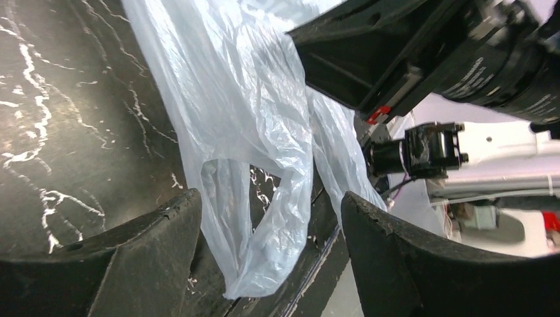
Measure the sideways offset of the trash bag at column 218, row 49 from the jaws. 0.03m to the left
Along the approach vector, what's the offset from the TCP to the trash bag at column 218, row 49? 0.08m
